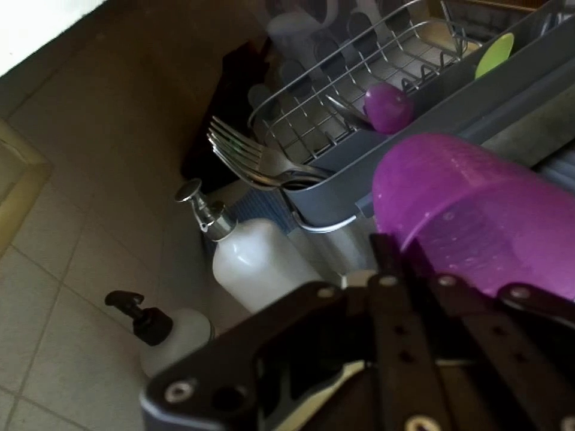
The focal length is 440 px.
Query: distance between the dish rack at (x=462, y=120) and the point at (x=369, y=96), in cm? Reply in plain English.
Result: A straight line from the dish rack at (x=462, y=120) to the point at (x=369, y=96) would be 8.7 cm long.
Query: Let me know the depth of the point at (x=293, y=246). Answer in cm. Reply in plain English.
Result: From where the picture was taken, the point at (x=293, y=246) is about 43.0 cm away.
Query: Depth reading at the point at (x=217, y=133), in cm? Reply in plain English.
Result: The depth at the point at (x=217, y=133) is 35.7 cm.
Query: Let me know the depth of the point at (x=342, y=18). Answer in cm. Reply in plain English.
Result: Along the camera's viewing axis, the point at (x=342, y=18) is 71.5 cm out.
